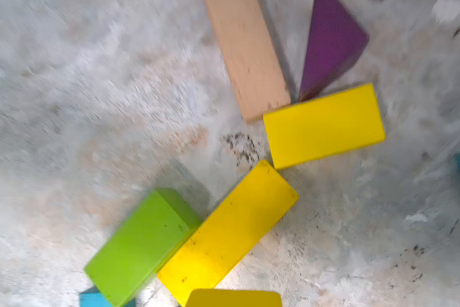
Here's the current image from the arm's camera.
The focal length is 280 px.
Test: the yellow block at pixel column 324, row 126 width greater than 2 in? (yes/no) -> no
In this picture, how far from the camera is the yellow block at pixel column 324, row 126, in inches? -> 6.1 in
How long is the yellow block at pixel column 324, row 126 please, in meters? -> 0.060 m
